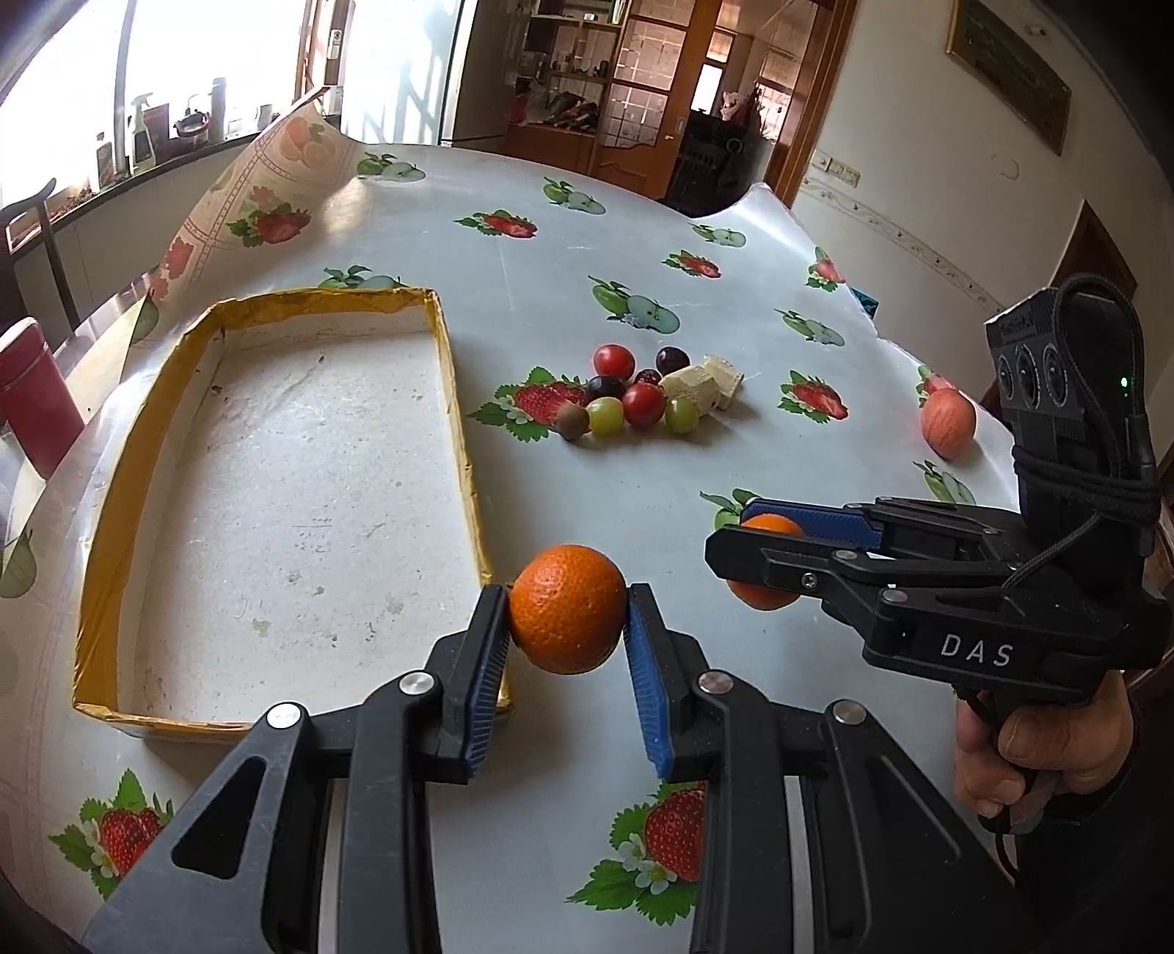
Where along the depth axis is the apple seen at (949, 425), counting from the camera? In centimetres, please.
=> The apple seen at (949, 425) sits about 31.8 centimetres away.
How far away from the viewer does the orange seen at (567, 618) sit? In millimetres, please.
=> Approximately 103 millimetres.
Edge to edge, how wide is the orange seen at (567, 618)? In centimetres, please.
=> I'd estimate 2.9 centimetres.
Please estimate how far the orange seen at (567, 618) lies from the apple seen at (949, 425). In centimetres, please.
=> Looks like 43.2 centimetres.
